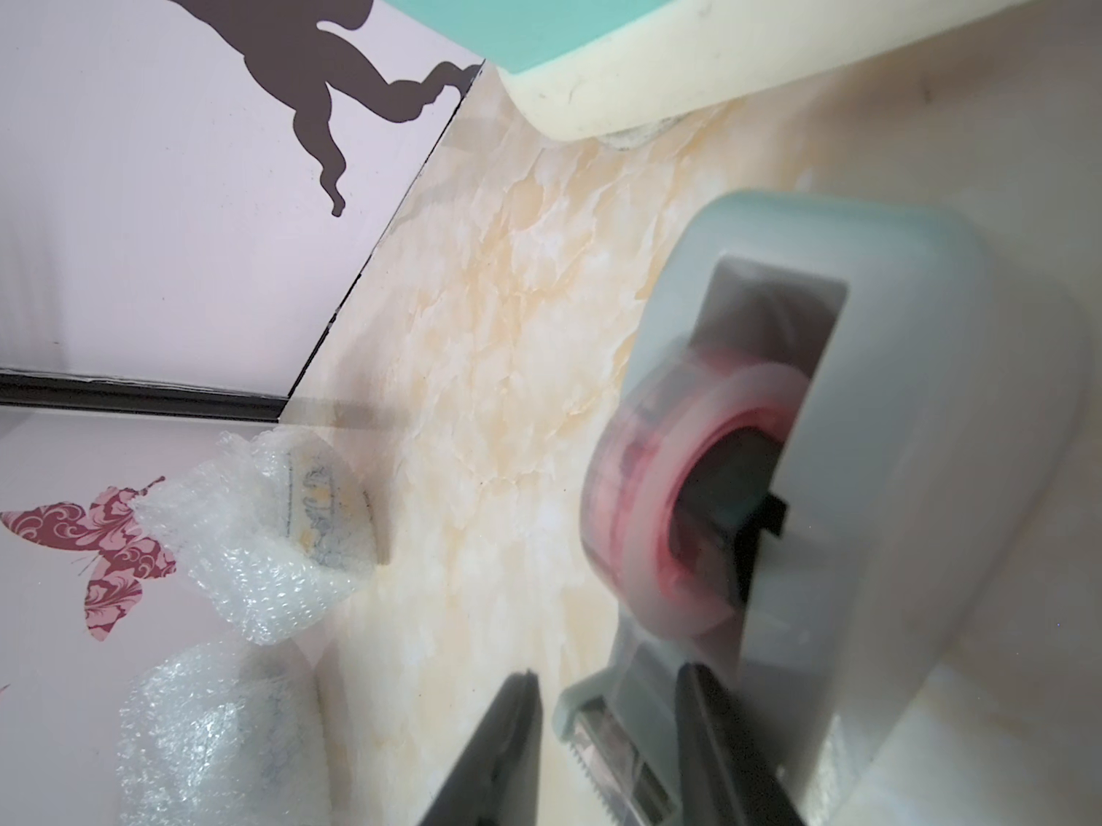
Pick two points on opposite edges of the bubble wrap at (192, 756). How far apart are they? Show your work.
True span ~ 16.3 cm
Edges: (118, 756), (325, 756)
Span in pixels = 325 - 118 = 207 px
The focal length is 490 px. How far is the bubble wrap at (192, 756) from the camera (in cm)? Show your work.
Depth = focal length * true span / span in pixels = 490 * 16.3 / 207 = 38.6 cm
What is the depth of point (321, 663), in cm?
43.7
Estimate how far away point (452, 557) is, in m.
0.257
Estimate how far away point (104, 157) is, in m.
0.363
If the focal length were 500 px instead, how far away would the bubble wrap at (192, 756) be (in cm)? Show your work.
Depth = focal length * true span / span in pixels = 500 * 16.3 / 207 = 39.4 cm
